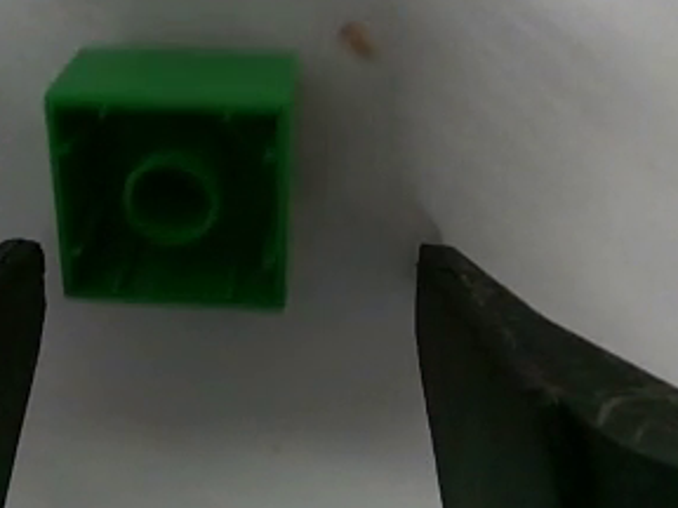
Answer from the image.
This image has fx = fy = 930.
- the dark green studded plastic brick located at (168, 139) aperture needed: 3.2 cm
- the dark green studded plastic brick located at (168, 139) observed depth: 12.7 cm
